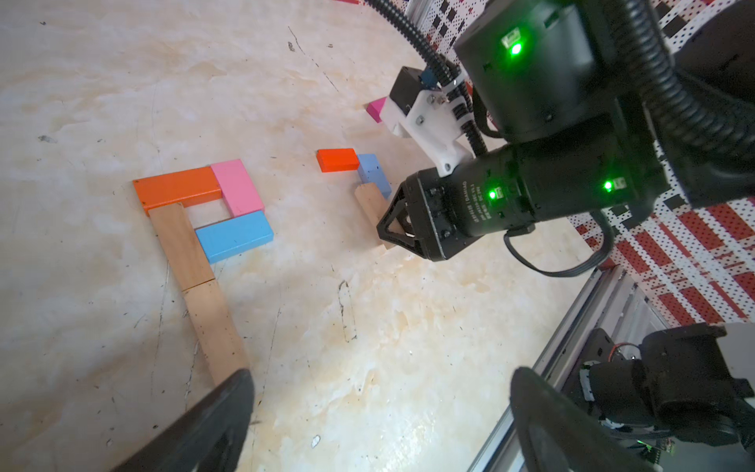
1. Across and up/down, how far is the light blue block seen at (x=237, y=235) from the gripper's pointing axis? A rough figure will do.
13 cm left, 2 cm down
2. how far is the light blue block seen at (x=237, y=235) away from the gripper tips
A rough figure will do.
~20 cm
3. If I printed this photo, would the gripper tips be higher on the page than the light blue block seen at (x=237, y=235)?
no
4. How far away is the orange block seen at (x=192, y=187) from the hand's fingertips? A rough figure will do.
~25 cm
